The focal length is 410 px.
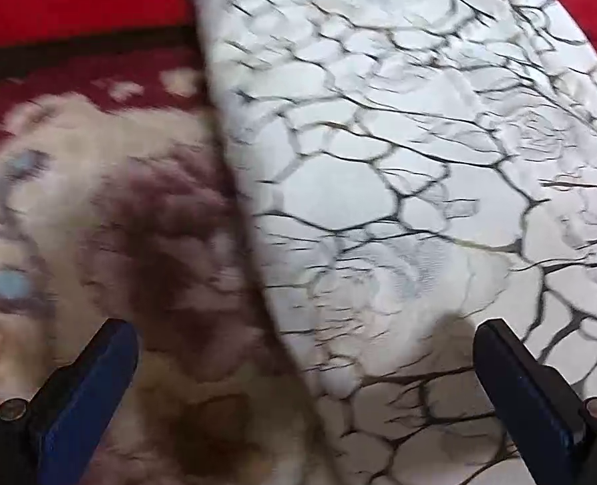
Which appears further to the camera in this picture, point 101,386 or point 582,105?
point 582,105

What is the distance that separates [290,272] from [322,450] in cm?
7.9

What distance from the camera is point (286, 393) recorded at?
0.165 metres

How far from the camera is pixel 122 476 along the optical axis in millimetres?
137

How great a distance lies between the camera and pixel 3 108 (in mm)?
224

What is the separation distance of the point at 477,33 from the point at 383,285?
13.5 cm

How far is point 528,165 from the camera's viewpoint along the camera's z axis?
0.468 ft

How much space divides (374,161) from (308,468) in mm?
126

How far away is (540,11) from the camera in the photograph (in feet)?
0.540

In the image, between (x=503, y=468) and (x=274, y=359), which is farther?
(x=274, y=359)

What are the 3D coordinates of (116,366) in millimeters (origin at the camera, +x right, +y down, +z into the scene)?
(-49, 34, 100)

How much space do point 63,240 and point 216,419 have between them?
0.376ft

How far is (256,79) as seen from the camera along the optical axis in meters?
0.171

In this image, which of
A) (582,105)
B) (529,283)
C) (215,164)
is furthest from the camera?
(215,164)

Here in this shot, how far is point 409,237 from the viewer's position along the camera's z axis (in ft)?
0.448

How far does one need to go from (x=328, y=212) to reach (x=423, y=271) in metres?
0.040

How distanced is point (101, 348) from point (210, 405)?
0.075 metres

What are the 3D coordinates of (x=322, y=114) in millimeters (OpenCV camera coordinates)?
(10, -51, 159)

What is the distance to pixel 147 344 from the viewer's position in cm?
16.7

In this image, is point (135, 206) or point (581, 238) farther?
point (135, 206)

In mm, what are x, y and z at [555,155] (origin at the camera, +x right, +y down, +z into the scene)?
(108, -34, 144)

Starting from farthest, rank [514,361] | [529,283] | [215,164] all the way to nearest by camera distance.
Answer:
[215,164] > [529,283] > [514,361]

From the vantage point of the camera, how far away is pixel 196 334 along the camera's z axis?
172 mm
